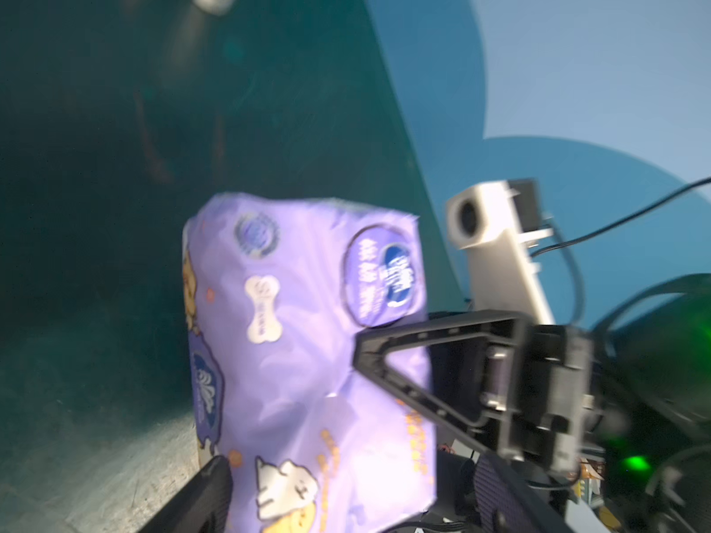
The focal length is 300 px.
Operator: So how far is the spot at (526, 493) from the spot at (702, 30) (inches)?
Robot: 16.5 in.
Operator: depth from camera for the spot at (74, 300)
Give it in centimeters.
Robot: 16.0 cm.
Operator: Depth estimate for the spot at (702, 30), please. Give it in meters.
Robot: 0.270 m.
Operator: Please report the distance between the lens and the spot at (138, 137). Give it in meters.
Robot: 0.189 m.
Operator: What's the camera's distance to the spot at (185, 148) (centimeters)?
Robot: 20.8 cm.
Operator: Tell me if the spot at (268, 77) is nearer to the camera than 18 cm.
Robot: No.
